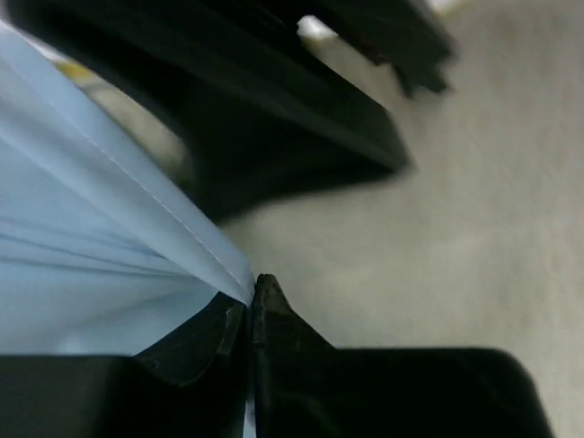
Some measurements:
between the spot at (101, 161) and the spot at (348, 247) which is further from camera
The spot at (348, 247).
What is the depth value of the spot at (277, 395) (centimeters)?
3.1 cm.
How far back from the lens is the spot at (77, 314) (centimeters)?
20.0 cm.
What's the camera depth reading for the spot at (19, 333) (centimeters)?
20.2 cm.
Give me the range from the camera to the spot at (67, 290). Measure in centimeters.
19.8 cm.
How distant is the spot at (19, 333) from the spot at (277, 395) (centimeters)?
21.8 cm.
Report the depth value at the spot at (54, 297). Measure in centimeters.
19.9 cm.
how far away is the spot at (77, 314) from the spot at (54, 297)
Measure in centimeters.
1.3 cm.
